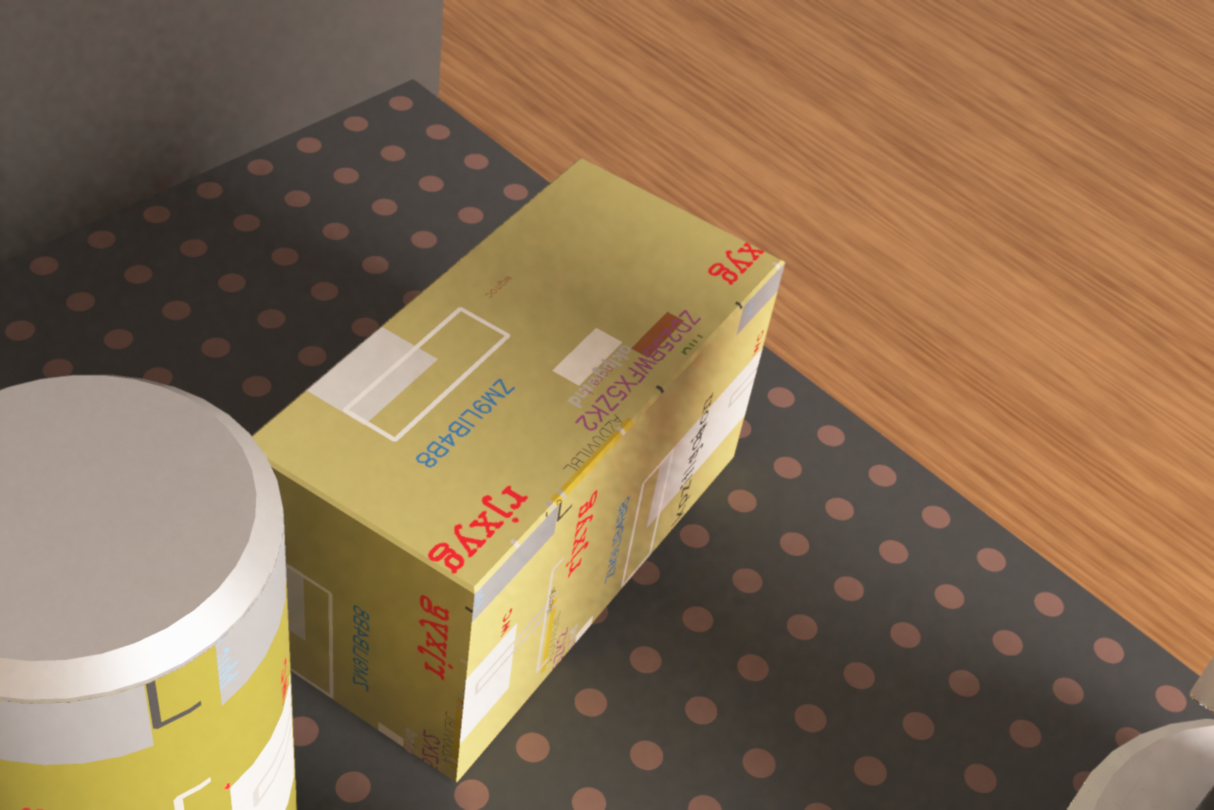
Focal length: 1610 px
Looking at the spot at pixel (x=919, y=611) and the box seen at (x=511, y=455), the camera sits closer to the box seen at (x=511, y=455).
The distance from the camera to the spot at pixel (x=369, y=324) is 463 mm.
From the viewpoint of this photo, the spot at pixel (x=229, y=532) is 255 mm away.
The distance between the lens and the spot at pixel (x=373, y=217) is 495 mm.
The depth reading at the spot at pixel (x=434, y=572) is 317 mm.
